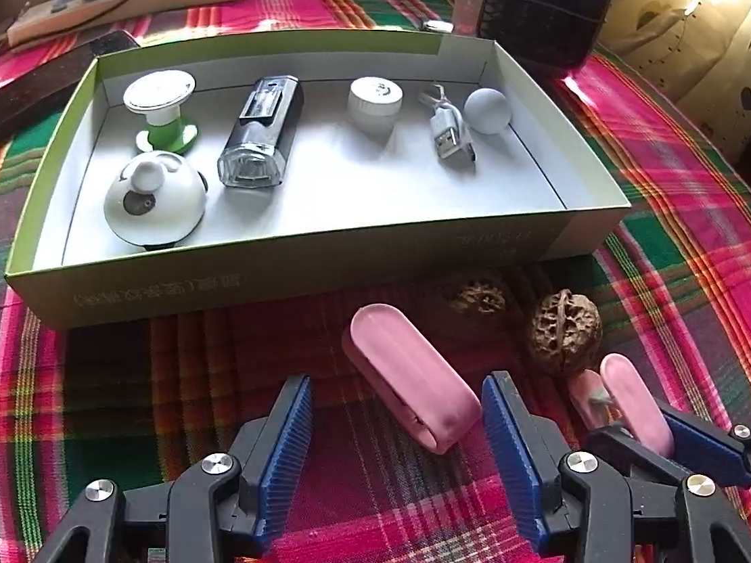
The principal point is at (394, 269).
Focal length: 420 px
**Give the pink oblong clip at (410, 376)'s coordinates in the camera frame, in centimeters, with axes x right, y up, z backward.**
(0.3, -2.8, -11.3)

